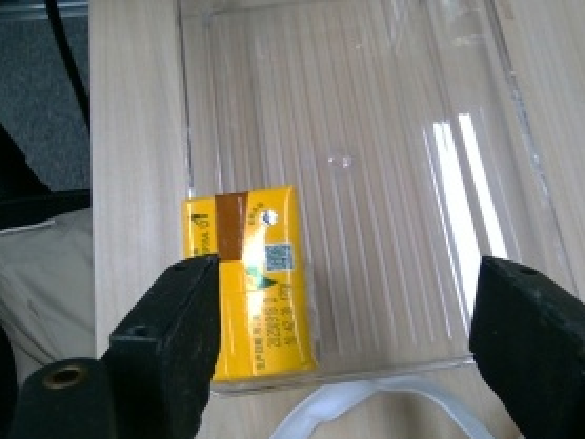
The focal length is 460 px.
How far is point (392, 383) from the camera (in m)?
0.215
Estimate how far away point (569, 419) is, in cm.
7.0
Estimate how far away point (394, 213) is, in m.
0.275
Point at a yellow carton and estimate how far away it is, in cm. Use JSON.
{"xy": [243, 225], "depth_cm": 15.5}
